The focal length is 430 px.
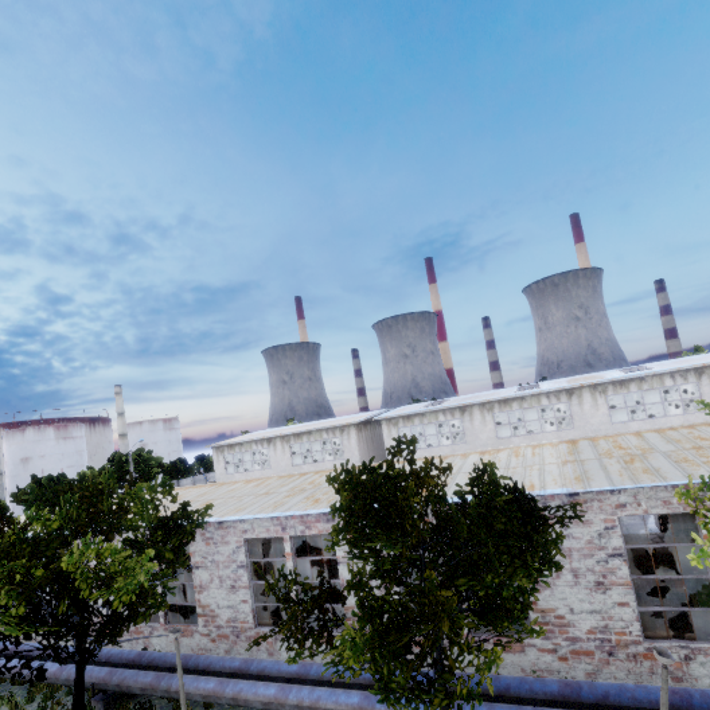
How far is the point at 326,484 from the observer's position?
57.5 feet

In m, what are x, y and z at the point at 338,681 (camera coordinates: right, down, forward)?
(-0.44, 8.72, 10.74)

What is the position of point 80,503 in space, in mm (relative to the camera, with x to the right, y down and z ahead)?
(-7621, 4267, 11966)

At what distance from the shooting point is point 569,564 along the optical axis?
10803 mm

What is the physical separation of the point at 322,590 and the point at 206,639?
11.2m

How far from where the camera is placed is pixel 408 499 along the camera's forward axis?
26.2 ft

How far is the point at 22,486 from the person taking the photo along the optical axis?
79.8 m

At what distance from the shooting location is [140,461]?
6674 cm

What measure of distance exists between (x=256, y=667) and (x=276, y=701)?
1.83 m

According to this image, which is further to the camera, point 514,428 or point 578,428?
point 514,428

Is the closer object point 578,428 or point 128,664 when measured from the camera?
point 128,664

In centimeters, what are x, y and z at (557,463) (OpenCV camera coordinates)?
(665, 369, 1361)

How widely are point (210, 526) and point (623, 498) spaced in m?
13.7

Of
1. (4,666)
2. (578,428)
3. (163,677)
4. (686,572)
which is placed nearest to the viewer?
(4,666)

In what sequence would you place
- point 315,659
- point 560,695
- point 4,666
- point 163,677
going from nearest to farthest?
1. point 560,695
2. point 4,666
3. point 163,677
4. point 315,659

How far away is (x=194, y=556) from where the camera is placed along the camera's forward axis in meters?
16.0

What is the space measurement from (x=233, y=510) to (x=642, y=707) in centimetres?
1362

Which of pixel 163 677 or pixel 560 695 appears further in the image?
pixel 163 677

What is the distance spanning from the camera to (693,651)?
9506 mm

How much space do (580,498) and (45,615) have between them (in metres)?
13.8

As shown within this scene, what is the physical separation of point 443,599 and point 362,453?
32.9 meters

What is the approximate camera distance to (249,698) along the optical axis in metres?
10.6

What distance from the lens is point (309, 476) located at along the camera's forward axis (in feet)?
65.2
